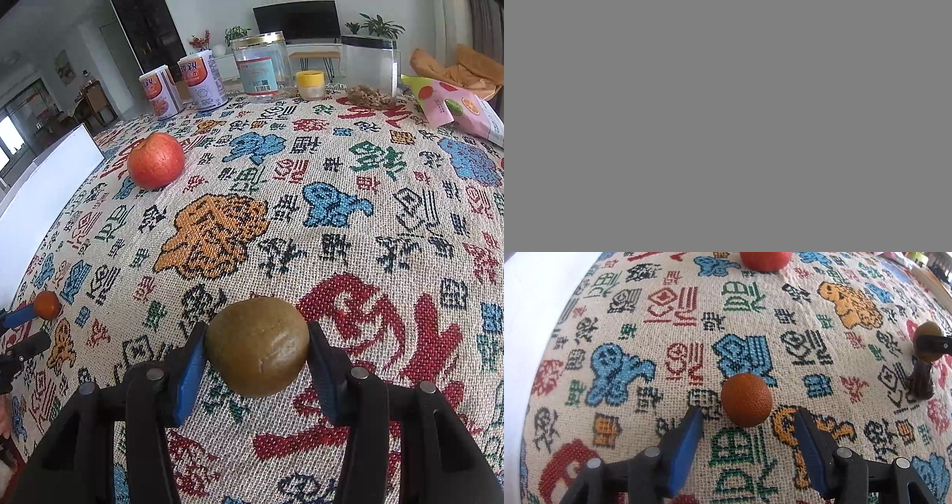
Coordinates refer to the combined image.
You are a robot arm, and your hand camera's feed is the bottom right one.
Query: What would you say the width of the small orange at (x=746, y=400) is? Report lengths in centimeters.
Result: roughly 2.7 centimeters
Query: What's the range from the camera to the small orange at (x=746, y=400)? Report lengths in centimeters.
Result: I'd estimate 10.6 centimeters.
